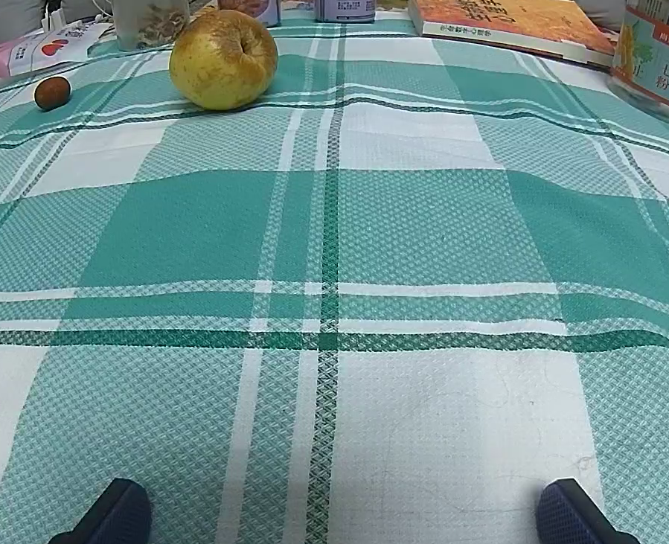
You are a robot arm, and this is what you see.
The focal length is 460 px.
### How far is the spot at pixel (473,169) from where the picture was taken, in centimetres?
About 20.9 centimetres

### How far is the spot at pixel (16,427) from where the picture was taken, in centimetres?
About 11.6 centimetres

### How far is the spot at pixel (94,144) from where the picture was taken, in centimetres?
About 25.2 centimetres

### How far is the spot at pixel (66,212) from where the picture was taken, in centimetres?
About 19.9 centimetres

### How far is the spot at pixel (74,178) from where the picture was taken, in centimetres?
About 22.3 centimetres

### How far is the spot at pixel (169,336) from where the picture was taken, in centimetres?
About 14.2 centimetres

